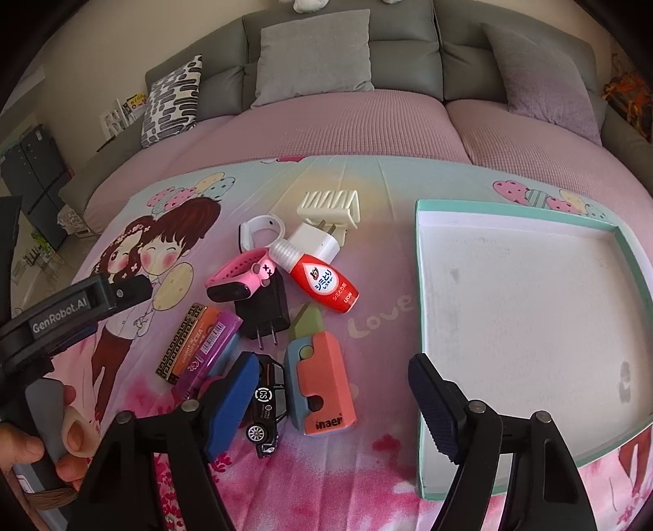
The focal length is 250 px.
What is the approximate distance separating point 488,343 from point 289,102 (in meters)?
0.772

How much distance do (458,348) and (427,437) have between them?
0.066m

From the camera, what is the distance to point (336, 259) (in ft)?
0.747

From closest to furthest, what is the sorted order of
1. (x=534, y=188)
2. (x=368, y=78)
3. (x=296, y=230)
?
(x=296, y=230), (x=534, y=188), (x=368, y=78)

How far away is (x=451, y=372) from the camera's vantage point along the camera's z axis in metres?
0.152

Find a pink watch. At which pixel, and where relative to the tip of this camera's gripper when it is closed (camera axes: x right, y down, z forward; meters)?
(240, 277), offset (-0.067, -0.045, 0.046)

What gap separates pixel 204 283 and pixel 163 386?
115mm

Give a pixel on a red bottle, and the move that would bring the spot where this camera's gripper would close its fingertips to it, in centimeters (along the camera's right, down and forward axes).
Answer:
[322,282], offset (-0.7, -4.1, 5.3)

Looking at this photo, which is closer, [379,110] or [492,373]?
[492,373]

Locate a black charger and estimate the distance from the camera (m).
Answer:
(263, 304), 0.187 m

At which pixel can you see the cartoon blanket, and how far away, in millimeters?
[367, 470], 128 millimeters

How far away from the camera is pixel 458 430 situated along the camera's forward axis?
64 mm

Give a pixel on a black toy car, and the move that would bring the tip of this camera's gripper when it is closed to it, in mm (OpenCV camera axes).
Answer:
(265, 404), offset (-42, 36, 13)

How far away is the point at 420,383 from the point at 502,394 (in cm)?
9.6

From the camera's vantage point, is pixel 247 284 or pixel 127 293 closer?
pixel 127 293

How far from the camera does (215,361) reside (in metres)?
0.164

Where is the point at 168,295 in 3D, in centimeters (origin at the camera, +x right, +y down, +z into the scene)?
(-18.4, 0.8, 24.2)

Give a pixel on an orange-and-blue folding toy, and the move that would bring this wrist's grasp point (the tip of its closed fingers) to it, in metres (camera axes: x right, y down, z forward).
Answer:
(318, 388), offset (-0.009, 0.027, 0.021)

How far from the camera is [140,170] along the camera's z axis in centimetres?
63.9

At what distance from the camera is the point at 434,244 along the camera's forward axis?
0.699 ft

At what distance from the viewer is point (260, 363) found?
158mm

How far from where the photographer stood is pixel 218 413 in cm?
7.1

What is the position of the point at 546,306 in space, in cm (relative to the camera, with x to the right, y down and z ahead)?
(18.4, 1.5, 15.6)
